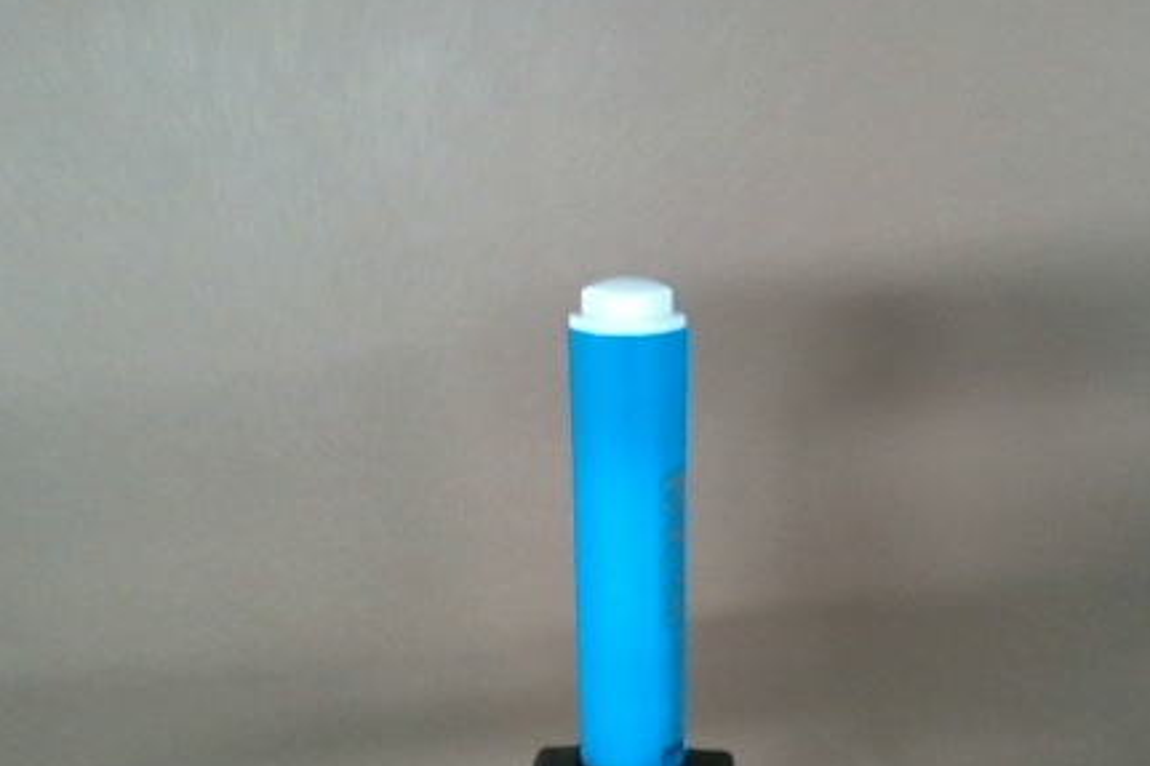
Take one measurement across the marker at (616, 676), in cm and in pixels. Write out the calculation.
True span ≈ 1.4 cm
Edges: (580, 676), (681, 676)
Span in the image = 681 - 580 = 101 px
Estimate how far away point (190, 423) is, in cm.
23.2
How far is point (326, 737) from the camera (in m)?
0.250
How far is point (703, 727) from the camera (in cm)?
24.6
